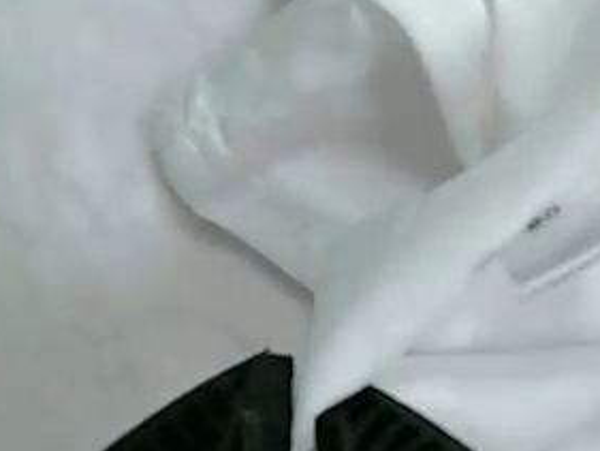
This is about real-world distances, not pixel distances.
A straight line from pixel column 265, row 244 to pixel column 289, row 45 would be four centimetres long.
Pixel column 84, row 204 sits twenty-two centimetres from the camera.
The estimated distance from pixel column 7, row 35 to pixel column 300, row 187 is eight centimetres.
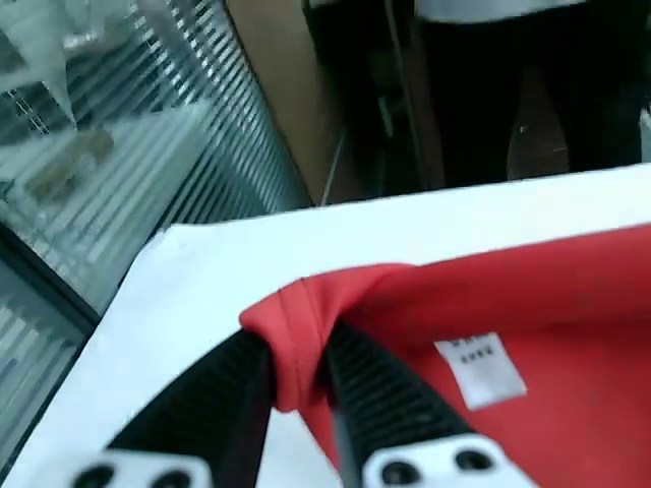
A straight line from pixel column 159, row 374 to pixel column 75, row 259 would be twenty-four centimetres long.
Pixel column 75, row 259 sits sixty-six centimetres from the camera.
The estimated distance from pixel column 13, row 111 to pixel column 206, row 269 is thirty-three centimetres.
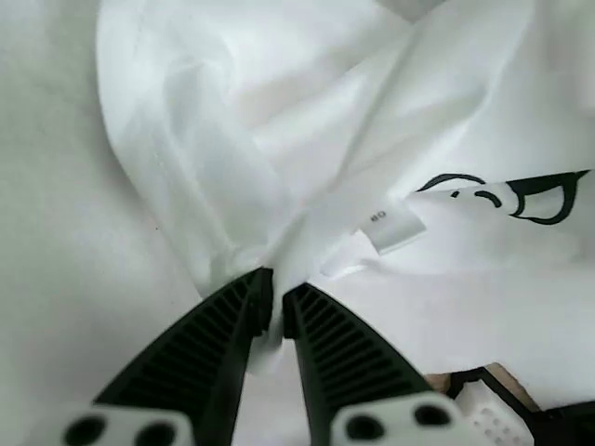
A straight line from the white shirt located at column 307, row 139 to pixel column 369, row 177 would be three centimetres long.
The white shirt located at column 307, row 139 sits sixteen centimetres from the camera.
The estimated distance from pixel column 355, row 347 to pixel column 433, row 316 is thirteen centimetres.
